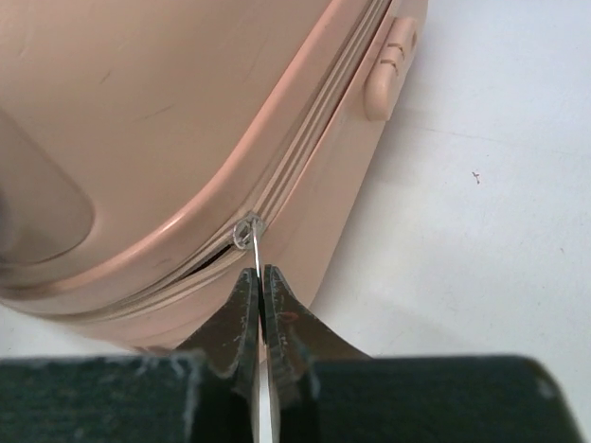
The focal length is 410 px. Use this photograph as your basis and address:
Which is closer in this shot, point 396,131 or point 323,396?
point 323,396

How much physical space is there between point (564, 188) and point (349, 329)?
6.13 inches

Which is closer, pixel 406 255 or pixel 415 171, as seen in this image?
pixel 406 255

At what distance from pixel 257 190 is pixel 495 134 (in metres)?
0.22

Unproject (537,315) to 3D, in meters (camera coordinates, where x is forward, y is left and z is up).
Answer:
(0.208, -0.122, -0.048)

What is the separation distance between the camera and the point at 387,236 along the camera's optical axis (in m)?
0.27

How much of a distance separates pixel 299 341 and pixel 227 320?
0.02 m

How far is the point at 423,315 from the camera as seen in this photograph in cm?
22.5

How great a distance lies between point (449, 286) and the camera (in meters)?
0.23

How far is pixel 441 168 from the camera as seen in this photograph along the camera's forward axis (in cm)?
28.7

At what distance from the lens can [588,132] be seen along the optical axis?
0.883 feet

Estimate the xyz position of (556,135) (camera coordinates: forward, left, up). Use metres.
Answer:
(0.275, -0.172, 0.057)

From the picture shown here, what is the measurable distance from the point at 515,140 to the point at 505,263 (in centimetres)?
10.1

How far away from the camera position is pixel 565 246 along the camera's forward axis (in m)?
0.23

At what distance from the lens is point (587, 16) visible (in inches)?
13.24

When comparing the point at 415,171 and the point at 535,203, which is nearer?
the point at 535,203

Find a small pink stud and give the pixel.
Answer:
[388, 63]

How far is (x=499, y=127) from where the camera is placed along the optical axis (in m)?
0.29
